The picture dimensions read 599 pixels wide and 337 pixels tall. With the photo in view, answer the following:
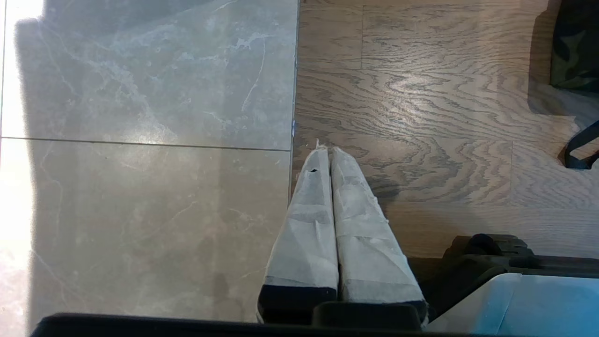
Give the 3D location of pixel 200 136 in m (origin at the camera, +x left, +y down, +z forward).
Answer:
(0.207, -0.074, 0.604)

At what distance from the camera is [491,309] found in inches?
13.67

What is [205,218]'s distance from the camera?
23.78 inches

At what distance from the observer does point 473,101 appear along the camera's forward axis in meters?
0.592

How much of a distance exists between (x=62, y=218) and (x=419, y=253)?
73.6 centimetres

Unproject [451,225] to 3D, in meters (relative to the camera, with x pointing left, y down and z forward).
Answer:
(-0.295, 0.104, 0.597)

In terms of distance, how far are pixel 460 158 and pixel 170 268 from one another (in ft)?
2.046

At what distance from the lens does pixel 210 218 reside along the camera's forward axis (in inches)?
23.77

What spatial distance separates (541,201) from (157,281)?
0.785 m

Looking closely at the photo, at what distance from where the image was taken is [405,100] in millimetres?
596

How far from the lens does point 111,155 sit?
610 mm

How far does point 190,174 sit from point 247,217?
0.145 metres

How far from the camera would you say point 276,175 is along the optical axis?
601mm

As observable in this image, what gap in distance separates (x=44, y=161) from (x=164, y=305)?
0.391 meters

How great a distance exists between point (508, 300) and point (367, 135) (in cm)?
35.3

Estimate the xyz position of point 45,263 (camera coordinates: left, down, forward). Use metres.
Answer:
(0.546, 0.191, 0.628)

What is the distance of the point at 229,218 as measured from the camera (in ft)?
1.978

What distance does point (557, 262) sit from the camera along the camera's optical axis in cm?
38.4
